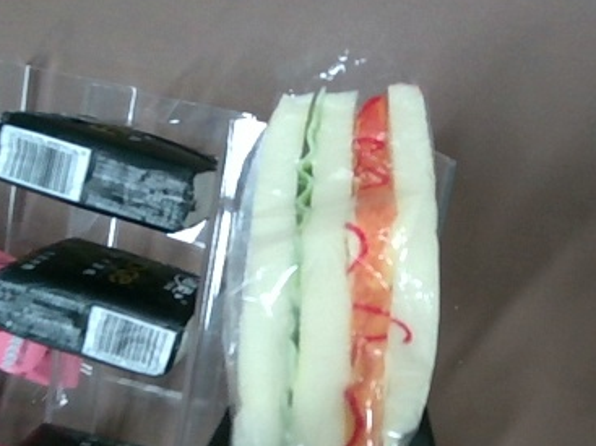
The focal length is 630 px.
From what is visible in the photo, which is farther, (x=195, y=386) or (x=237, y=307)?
(x=195, y=386)

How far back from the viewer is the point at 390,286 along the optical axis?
0.132 m

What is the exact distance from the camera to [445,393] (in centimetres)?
37.0

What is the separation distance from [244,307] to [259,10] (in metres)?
0.259

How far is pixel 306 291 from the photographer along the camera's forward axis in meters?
0.135

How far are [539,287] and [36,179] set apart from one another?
26.6 centimetres

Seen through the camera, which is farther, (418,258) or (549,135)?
(549,135)

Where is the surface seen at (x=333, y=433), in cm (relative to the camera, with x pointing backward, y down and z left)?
(-12.4, 4.2, -0.7)

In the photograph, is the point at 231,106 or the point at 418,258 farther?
the point at 231,106

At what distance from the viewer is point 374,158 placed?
14.7 centimetres

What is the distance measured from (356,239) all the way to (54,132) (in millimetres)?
144

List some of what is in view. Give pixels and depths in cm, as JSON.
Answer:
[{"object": "sandwich", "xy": [332, 313], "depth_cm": 13.2}]

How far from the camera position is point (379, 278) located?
132mm

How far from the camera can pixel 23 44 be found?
383mm

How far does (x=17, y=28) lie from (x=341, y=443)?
348mm

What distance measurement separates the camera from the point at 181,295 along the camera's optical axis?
0.258m

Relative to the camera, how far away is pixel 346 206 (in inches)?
5.54

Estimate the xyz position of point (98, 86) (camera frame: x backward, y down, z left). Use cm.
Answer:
(-37.8, -7.9, 11.5)
